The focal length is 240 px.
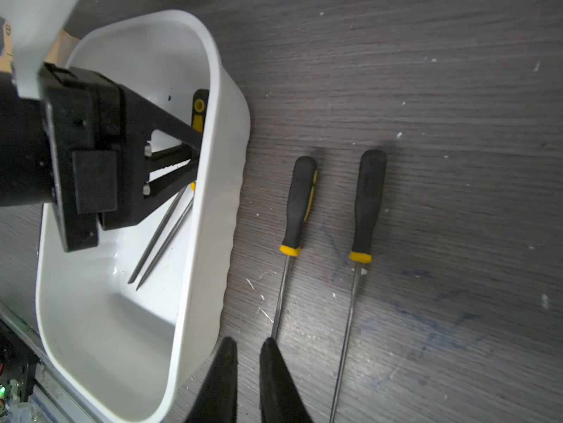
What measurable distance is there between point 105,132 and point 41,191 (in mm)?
36

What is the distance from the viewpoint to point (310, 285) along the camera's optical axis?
6.57 inches

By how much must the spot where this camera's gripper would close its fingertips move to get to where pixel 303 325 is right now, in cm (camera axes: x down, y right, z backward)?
(2.3, 2.6, -7.3)

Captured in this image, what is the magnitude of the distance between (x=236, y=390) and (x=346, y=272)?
107 millimetres

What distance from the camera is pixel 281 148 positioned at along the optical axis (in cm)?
17.5

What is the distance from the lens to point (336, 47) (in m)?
0.164

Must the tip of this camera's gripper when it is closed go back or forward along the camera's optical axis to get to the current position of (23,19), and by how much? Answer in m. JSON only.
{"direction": "back", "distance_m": 0.018}

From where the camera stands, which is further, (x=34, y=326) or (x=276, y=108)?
(x=34, y=326)

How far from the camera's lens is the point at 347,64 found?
161 mm

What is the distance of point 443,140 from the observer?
14.3 centimetres

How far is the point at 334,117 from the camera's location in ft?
0.536

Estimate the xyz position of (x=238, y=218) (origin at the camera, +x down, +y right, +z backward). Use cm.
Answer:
(0.5, -3.5, -18.6)

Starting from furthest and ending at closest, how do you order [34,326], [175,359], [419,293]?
[34,326]
[419,293]
[175,359]

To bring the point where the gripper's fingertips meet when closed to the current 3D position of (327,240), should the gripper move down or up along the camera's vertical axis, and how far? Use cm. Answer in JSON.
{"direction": "up", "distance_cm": 3.3}

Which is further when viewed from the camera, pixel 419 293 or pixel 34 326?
pixel 34 326

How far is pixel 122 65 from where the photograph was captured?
17.2cm

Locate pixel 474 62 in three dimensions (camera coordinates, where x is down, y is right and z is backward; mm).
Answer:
(-73, 100, -139)

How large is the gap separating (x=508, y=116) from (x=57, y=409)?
511 millimetres

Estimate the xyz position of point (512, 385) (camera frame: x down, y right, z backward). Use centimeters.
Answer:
(8.0, 11.3, -13.2)

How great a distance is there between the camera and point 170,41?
0.475 feet

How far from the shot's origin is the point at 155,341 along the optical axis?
201 millimetres

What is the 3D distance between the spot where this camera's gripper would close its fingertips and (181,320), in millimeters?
50

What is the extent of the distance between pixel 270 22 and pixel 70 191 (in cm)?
17.4

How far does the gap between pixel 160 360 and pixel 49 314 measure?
0.104 meters

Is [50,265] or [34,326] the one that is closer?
[50,265]

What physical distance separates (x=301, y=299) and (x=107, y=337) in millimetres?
183

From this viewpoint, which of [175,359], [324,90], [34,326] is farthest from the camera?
[34,326]
